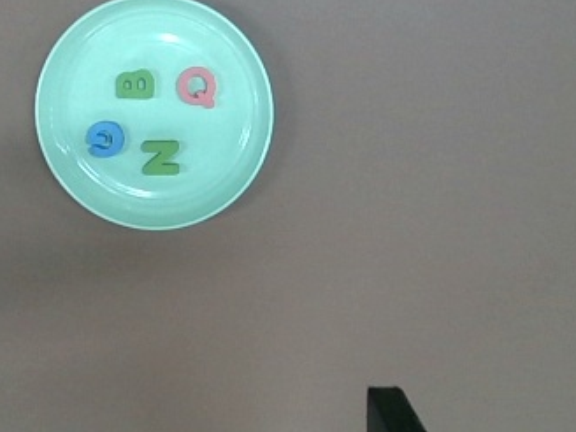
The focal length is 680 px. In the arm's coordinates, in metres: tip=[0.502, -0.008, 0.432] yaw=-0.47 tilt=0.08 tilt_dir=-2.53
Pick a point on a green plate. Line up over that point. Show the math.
Green plate: at (155, 99)
Spot straight below the gripper: (212, 130)
Error right in the image ~ -0.048 m
Error up in the image ~ 0.027 m
Image right, in the arm's axes = (cos(yaw), sin(yaw)) = (cos(-0.47), sin(-0.47)) = (0.892, -0.453)
Image up, in the arm's axes = (-sin(yaw), cos(yaw)) = (0.453, 0.892)
Move = error right * image right + error up * image up = -0.048 * (0.892, -0.453) + 0.027 * (0.453, 0.892) = (-0.031, 0.046) m
New position = tip + move = (0.502, -0.008) + (-0.031, 0.046) = (0.471, 0.038) m
Length of the move = sqrt((-0.031)**2 + 0.046**2) = 0.055 m
Lined up before moving (within 0.02 m)? 0.055 >= 0.02, so no
